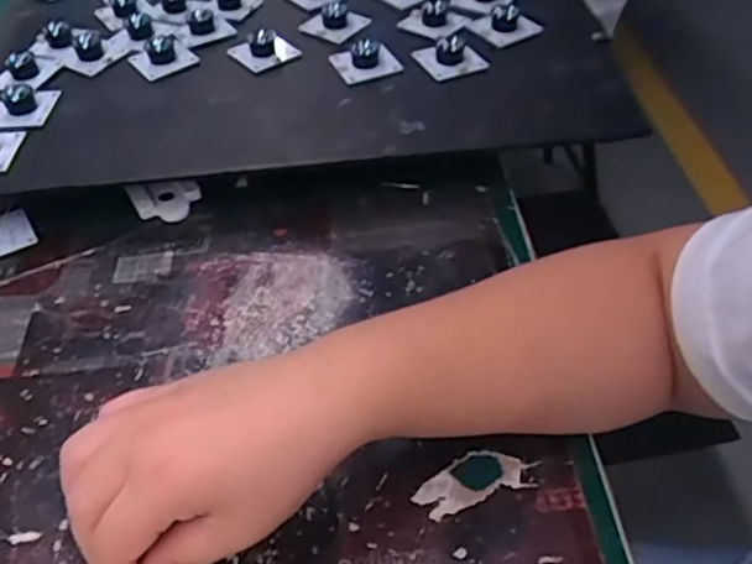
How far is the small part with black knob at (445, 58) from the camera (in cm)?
52.3
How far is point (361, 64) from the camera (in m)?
0.515
